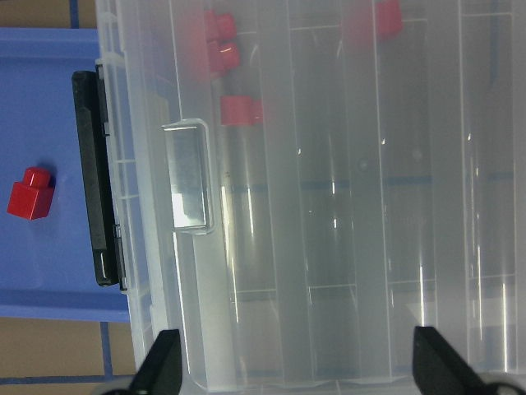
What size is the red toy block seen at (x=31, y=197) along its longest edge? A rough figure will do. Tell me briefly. Roughly 0.06 metres.
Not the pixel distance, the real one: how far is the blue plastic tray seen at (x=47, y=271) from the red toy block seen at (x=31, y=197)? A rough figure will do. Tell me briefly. Best guess: 0.10 metres.
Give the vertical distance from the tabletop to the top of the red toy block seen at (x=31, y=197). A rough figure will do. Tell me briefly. It reaches 0.03 metres.
